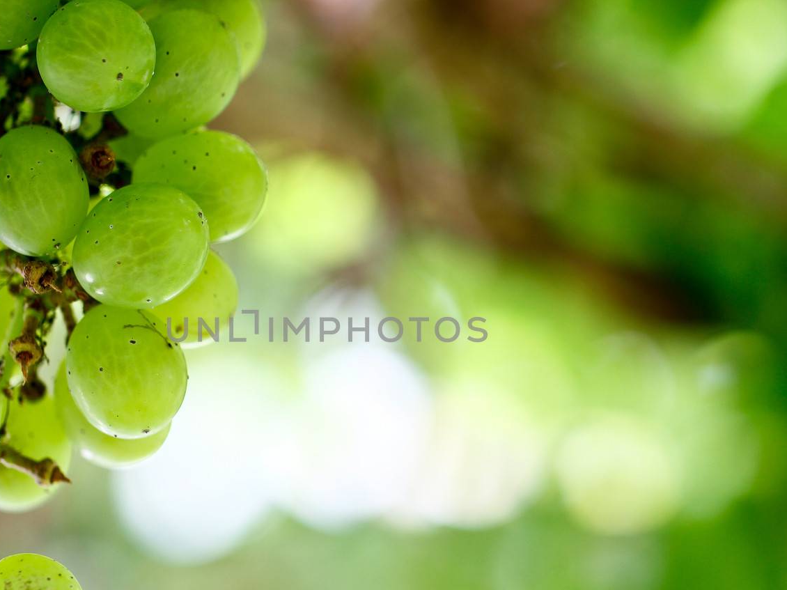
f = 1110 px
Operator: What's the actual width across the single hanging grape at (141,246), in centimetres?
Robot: approximately 1.8 cm
